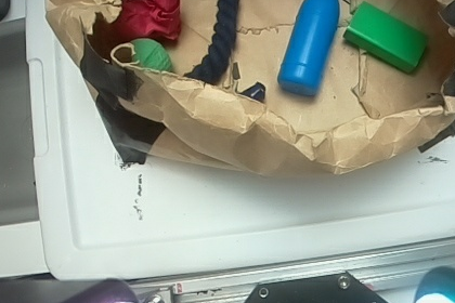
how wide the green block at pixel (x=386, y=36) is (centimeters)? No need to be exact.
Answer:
Roughly 3 cm
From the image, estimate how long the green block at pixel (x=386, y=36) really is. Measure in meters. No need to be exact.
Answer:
Roughly 0.06 m
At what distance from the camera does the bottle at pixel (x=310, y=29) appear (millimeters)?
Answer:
Roughly 267 mm
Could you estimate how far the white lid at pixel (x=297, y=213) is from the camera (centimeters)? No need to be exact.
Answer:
Roughly 28 cm
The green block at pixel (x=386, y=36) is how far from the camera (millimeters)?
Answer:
Roughly 271 mm
